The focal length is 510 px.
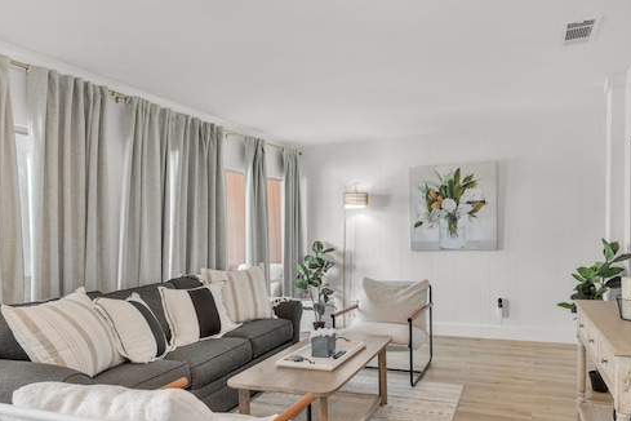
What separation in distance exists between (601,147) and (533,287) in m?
1.70

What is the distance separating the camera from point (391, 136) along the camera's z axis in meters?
6.45

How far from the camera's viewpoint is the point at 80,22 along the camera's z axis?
109 inches

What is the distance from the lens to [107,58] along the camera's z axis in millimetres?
3362

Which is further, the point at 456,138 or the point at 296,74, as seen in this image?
the point at 456,138

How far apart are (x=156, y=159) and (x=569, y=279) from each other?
15.0 ft

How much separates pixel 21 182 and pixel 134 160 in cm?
86

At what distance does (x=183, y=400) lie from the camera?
1.44 meters

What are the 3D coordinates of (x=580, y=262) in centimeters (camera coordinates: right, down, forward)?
(292, 58, 568)

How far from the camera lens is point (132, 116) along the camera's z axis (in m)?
3.97

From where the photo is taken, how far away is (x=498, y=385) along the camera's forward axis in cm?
423

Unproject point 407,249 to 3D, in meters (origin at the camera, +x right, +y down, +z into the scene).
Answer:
(1.16, 0.50, 6.50)

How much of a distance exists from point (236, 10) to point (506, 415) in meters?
3.15

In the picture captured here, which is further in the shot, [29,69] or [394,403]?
[394,403]

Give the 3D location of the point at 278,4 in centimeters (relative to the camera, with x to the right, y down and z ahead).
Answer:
(-19, -106, 259)

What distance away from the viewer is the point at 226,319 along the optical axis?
13.4ft

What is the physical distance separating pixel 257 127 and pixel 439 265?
110 inches

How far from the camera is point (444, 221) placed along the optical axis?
6.26 metres

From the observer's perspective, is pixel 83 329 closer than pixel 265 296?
Yes

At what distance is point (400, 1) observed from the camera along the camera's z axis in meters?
2.59

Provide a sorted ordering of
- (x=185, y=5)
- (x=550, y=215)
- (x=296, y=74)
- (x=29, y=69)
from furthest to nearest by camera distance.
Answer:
(x=550, y=215) > (x=296, y=74) > (x=29, y=69) > (x=185, y=5)

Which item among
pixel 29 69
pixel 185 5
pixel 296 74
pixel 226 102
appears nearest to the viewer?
pixel 185 5

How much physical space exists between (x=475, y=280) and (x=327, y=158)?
2500 millimetres
